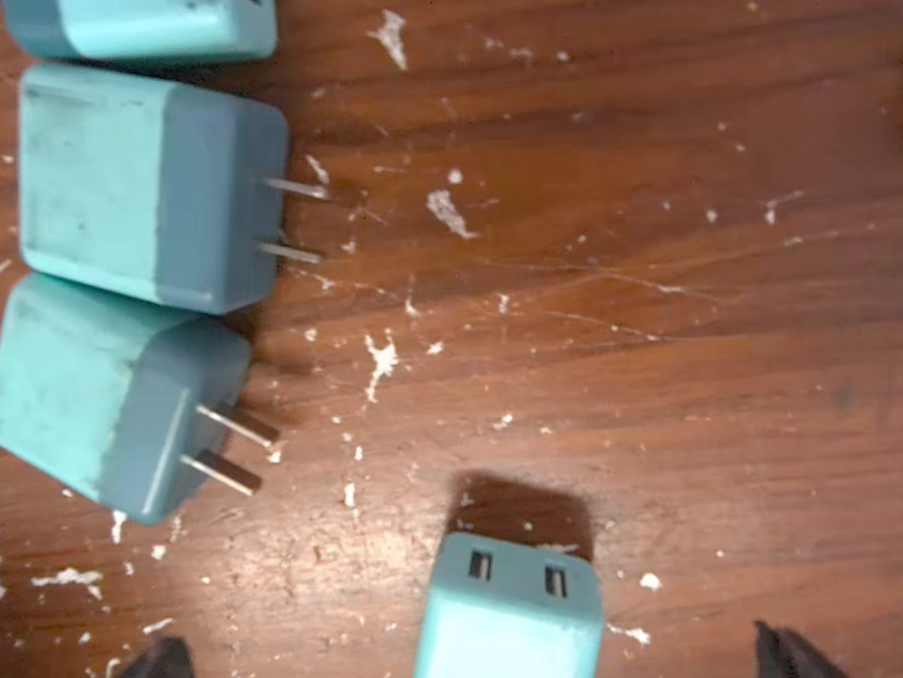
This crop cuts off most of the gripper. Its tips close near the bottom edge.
Guess how far the teal plug seen at x=514, y=601 is from the lens. I need it in cm. A rough figure will do. Format: JSON Answer: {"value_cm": 14}
